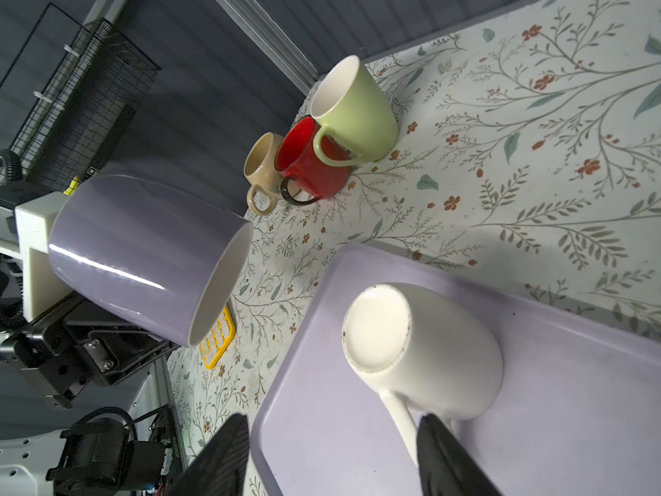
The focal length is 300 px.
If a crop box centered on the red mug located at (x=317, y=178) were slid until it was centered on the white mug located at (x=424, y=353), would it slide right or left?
right
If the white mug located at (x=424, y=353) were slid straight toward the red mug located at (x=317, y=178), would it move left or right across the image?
left
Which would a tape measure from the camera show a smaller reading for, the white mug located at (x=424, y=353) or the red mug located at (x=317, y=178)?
the white mug
